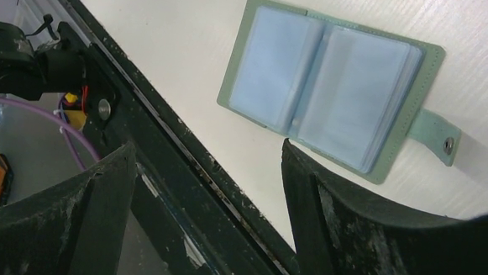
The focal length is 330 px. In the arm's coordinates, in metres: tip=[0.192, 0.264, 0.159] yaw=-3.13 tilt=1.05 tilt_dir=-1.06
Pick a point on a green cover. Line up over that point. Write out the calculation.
Green cover: pixel (434, 54)
Spot straight below the gripper: (327, 131)
Gap right in the image ≈ 0.071 m
Gap up in the image ≈ 0.052 m
Image right, in the arm's axes = (cos(yaw), sin(yaw)) = (cos(-3.13), sin(-3.13)) = (-1.000, -0.012)
Image up, in the arm's axes = (-sin(yaw), cos(yaw)) = (0.012, -1.000)
Move = gap right × image right + gap up × image up = 0.071 × (-1.000, -0.012) + 0.052 × (0.012, -1.000) = (-0.070, -0.053) m
Goal = tip + move = (0.192, 0.264) + (-0.070, -0.053) = (0.122, 0.211) m
Distance to move = √((-0.070)² + (-0.053)²) = 0.088 m
Lined up already (within 0.02 m)? 0.088 ≥ 0.02, so no
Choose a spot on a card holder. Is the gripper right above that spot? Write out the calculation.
Card holder: pixel (339, 86)
Spot straight below the gripper: (327, 131)
Gap right in the image ≈ 0.011 m
Gap up in the image ≈ 0.034 m
Image right, in the arm's axes = (cos(yaw), sin(yaw)) = (cos(-3.13), sin(-3.13)) = (-1.000, -0.012)
Image up, in the arm's axes = (-sin(yaw), cos(yaw)) = (0.012, -1.000)
Move = gap right × image right + gap up × image up = 0.011 × (-1.000, -0.012) + 0.034 × (0.012, -1.000) = (-0.011, -0.034) m
Goal = tip + move = (0.192, 0.264) + (-0.011, -0.034) = (0.181, 0.230) m
Distance to move = √((-0.011)² + (-0.034)²) = 0.036 m
Lined up (within 0.02 m)? 0.036 ≥ 0.02, so no
